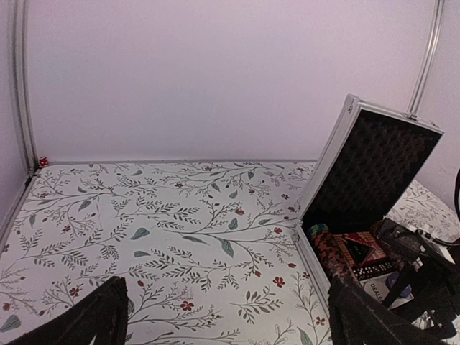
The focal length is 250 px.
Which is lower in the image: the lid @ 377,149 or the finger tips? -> In the image, the finger tips appear lower than the lid @ 377,149.
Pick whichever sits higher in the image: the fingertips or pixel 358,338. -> The fingertips are higher in the image.
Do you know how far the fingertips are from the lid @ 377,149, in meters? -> My estimate: 0.293 m.
